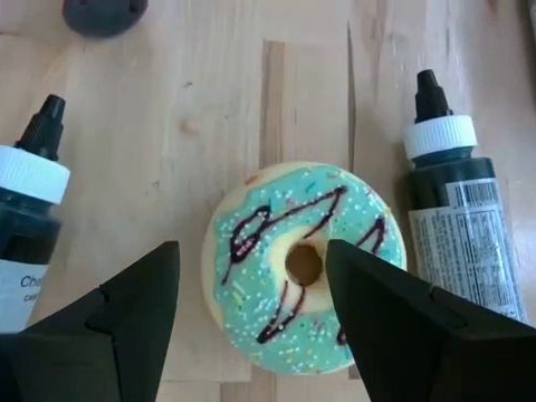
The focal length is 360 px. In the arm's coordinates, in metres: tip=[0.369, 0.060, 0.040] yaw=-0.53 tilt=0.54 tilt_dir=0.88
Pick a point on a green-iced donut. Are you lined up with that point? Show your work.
Green-iced donut: pixel (302, 268)
Spot straight below the gripper: (251, 260)
Gap right in the image ≈ 0.024 m
Gap up in the image ≈ -0.003 m
Image right, in the arm's axes = (cos(yaw), sin(yaw)) = (cos(-0.53), sin(-0.53)) = (0.863, -0.506)
Image up, in the arm's axes = (-sin(yaw), cos(yaw)) = (0.506, 0.863)
Move = gap right × image right + gap up × image up = 0.024 × (0.863, -0.506) + (-0.003) × (0.506, 0.863) = (0.019, -0.015) m
Target = tip + move = (0.369, 0.060) + (0.019, -0.015) = (0.388, 0.045) m
Distance to move = √(0.019² + (-0.015)²) = 0.024 m
Lined up (within 0.02 m)? 0.024 ≥ 0.02, so no
